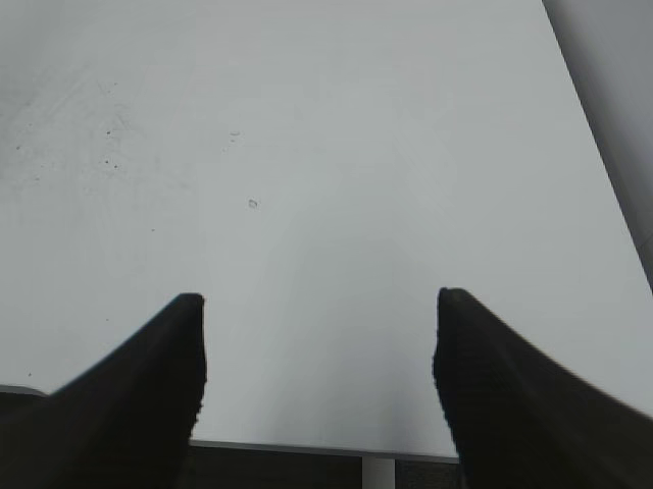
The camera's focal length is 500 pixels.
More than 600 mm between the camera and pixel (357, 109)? no
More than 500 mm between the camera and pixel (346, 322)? no
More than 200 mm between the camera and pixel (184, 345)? no
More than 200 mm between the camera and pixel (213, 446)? yes
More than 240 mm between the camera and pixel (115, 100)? yes
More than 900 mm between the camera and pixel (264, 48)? no
